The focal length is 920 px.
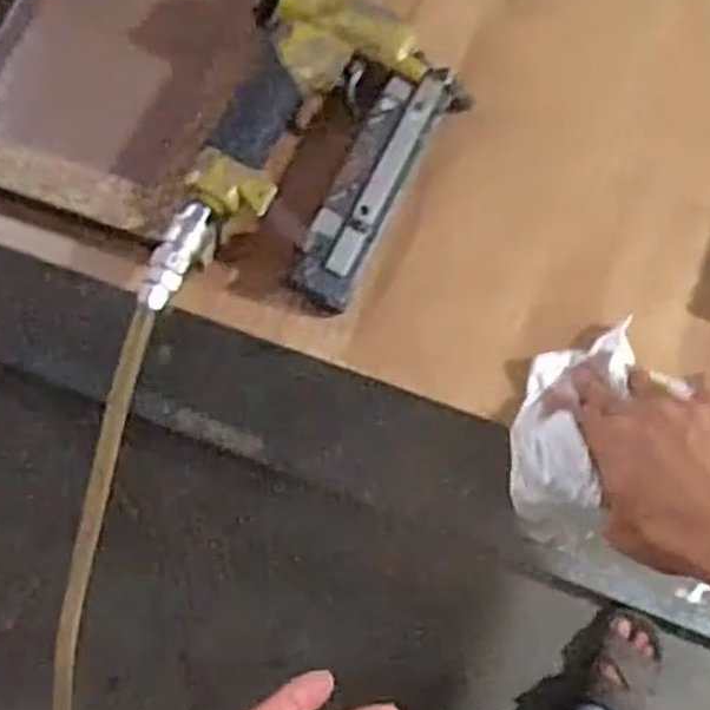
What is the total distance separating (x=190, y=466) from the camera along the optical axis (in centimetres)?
129.2

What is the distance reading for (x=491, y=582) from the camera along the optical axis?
130.3cm

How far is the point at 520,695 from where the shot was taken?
125.2 cm

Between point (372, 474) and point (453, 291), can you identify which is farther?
point (372, 474)

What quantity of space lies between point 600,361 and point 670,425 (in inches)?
4.15

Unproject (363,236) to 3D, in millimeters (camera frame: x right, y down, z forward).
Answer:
(5, -71, 553)

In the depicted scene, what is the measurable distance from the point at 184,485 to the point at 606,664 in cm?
62.5

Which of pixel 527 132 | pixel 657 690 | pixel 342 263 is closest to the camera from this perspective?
pixel 342 263

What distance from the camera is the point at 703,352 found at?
547mm

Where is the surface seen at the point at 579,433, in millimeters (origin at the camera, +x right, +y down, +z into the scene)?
(115, 40, 470)

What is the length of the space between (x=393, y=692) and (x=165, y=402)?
0.510 m

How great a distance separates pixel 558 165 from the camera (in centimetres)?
59.9

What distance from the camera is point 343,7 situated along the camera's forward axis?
0.570 meters

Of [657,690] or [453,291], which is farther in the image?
[657,690]

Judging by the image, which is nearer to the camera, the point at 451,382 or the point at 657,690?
the point at 451,382

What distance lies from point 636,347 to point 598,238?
3.02 inches

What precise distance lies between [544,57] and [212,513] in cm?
85.4

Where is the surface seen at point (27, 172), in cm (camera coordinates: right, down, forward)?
(-20.0, -11.1, 56.9)

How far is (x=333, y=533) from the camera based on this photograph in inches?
52.00

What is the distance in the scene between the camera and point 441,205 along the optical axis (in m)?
0.586

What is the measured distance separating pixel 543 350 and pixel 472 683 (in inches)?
33.70

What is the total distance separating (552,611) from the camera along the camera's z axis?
4.176ft

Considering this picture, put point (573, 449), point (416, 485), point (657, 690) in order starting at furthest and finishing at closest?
point (416, 485), point (657, 690), point (573, 449)
